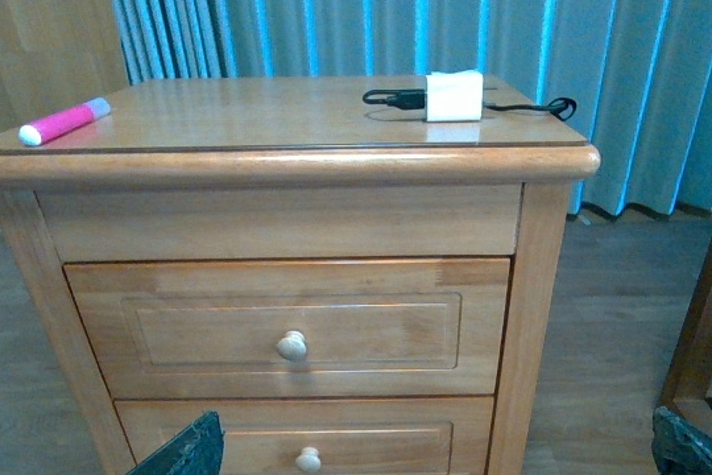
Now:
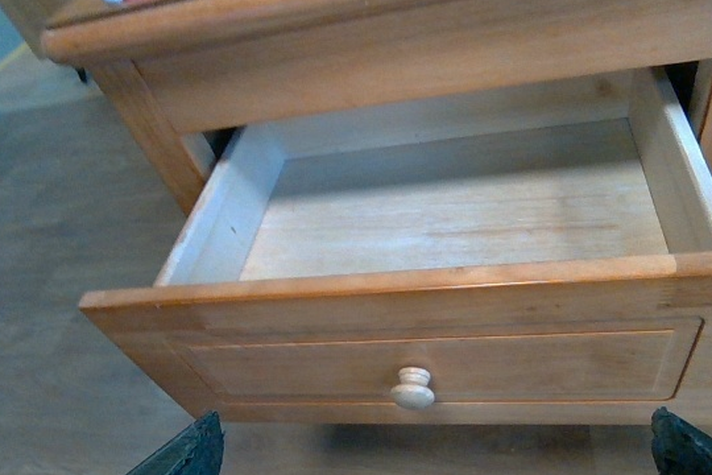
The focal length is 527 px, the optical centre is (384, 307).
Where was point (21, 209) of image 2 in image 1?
out of view
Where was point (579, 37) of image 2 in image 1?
[415, 227]
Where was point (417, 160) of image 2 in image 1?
hidden
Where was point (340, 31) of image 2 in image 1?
[229, 196]
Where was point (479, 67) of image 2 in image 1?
[339, 239]
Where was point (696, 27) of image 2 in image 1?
[495, 232]
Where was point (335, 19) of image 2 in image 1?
[226, 186]
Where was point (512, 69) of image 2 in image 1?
[365, 243]
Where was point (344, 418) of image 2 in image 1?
out of view
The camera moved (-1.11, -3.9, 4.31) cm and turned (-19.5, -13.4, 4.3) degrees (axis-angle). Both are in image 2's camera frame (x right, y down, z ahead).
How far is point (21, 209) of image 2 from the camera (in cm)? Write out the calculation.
Match in image 1: out of view, so can't triangulate
Estimated depth: about 126.5 cm
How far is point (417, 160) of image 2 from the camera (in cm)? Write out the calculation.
Match in image 1: hidden, so can't triangulate
Estimated depth: about 49.7 cm
